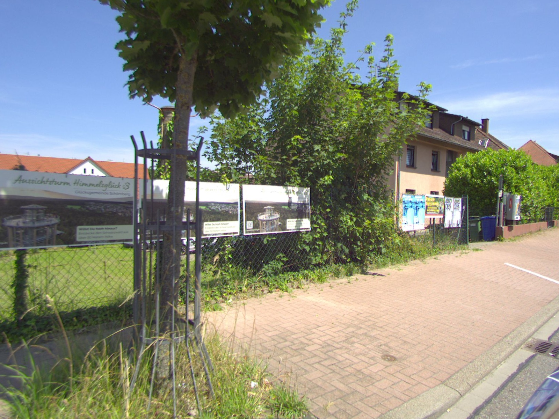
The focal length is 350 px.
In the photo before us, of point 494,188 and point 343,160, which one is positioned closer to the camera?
point 343,160

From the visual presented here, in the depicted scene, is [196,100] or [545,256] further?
[545,256]

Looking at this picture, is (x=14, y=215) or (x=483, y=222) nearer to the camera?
(x=14, y=215)

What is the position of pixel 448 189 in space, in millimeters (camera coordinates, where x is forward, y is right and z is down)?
(17771, 8682, -998)

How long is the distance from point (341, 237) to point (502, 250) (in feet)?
22.5

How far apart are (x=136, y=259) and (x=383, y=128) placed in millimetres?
15753

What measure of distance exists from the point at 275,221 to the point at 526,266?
6.50m

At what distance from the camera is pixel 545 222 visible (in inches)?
752

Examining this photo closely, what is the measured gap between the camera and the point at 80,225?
11.6 feet

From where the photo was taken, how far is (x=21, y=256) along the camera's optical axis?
323 cm

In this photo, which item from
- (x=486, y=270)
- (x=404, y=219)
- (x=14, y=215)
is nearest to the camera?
(x=14, y=215)

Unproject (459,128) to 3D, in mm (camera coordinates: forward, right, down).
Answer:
(27129, 14112, -6123)

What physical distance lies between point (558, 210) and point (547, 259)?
17.1m

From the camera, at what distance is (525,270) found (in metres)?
7.78

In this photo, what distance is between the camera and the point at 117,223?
3818mm

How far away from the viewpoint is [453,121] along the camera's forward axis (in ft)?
88.5

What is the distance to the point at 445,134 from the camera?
24.5 metres

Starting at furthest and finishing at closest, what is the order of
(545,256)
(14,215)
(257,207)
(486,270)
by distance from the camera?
(545,256) → (486,270) → (257,207) → (14,215)

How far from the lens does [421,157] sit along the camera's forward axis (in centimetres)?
2299

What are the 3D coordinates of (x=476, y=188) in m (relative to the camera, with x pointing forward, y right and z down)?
(16.69, 9.47, -0.98)

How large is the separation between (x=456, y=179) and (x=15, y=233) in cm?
1832

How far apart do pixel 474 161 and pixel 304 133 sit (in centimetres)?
1441

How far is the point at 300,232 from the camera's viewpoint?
5.76m
